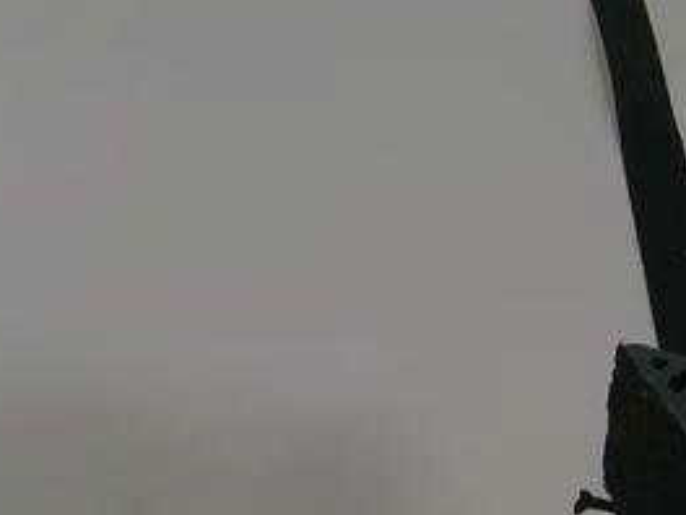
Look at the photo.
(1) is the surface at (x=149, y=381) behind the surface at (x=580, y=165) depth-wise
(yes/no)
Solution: no
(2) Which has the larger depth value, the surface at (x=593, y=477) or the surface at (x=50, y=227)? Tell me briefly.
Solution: the surface at (x=50, y=227)
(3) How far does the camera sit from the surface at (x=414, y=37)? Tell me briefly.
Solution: Its depth is about 46.7 cm.
